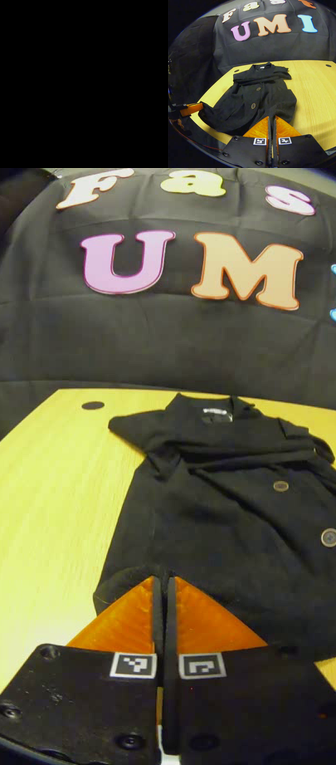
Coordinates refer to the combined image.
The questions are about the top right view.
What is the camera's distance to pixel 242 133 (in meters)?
0.194

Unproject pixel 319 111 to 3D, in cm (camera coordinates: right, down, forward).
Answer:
(21.8, 10.0, 16.6)

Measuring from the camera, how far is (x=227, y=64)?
44.19 inches

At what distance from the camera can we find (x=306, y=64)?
48.5 centimetres

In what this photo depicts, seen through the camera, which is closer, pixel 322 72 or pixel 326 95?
pixel 326 95

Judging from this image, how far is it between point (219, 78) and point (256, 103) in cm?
112.6

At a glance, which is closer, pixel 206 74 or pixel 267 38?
pixel 267 38

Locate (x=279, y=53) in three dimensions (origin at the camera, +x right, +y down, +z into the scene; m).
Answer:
(0.274, -0.378, 0.727)

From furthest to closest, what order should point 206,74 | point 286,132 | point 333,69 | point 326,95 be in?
1. point 206,74
2. point 333,69
3. point 326,95
4. point 286,132

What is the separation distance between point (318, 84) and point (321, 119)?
206 mm

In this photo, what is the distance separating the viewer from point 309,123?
0.149 meters

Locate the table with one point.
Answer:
(331, 93)

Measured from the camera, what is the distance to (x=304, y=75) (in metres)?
0.366

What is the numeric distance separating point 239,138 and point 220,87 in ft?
1.584

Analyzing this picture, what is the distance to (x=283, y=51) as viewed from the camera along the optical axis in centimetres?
69.3

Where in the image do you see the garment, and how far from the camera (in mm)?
[252,98], 295 mm

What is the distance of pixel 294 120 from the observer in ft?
0.597

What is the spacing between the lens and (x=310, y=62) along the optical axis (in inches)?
19.98

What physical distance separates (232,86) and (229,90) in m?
0.034
